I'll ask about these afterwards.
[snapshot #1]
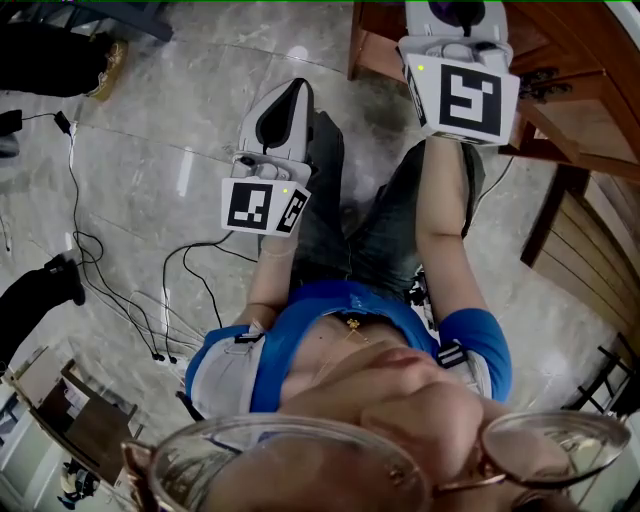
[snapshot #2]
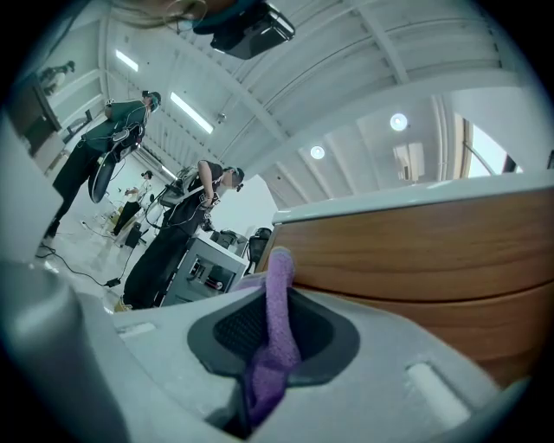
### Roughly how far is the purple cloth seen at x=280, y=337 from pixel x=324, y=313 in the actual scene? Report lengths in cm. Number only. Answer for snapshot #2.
4

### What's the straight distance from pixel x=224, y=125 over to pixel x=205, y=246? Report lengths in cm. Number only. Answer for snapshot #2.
270

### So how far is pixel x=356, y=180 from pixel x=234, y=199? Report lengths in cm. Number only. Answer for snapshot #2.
529

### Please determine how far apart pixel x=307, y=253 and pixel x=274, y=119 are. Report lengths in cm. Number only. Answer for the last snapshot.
251

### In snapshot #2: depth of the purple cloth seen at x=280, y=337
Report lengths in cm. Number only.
8

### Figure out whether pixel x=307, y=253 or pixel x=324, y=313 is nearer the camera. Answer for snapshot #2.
pixel x=324, y=313

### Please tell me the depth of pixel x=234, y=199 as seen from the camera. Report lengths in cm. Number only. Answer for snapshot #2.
332

